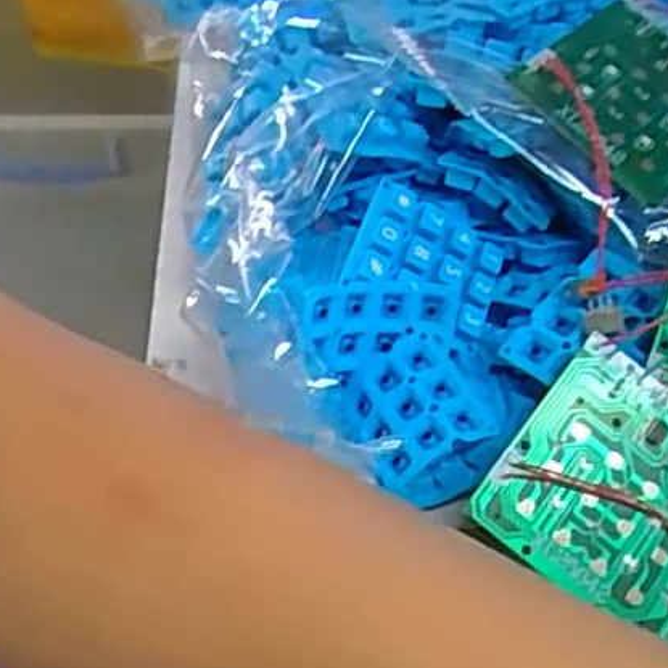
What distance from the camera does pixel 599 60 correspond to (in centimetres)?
35.9

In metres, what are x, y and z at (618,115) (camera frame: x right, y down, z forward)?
(0.103, -0.079, 0.352)

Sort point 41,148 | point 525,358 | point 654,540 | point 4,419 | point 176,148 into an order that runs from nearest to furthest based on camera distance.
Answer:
point 4,419
point 654,540
point 525,358
point 176,148
point 41,148

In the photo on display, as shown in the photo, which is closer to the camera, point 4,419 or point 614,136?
point 4,419

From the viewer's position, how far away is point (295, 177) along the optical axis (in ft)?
1.231

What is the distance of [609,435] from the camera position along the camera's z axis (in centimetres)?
31.2

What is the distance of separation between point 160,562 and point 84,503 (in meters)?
0.023

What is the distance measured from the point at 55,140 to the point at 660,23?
2.523ft

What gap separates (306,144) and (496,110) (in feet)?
0.240

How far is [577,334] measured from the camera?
33.3 cm

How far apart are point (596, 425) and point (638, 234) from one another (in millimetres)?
79

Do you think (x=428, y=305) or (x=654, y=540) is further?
(x=428, y=305)

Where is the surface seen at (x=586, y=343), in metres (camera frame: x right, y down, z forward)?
(0.083, 0.003, 0.317)

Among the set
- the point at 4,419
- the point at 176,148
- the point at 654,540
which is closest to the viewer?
the point at 4,419

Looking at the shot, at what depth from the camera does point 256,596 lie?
198 mm

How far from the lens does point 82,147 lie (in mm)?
1014

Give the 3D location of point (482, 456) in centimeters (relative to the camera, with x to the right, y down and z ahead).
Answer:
(5.0, 4.1, 32.8)

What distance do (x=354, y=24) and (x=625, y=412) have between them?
192 millimetres

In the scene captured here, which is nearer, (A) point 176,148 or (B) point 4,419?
(B) point 4,419

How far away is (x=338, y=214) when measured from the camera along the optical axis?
16.67 inches

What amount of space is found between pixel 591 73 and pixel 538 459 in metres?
0.149

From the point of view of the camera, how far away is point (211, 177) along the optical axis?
1.340ft

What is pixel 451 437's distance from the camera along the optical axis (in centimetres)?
32.0
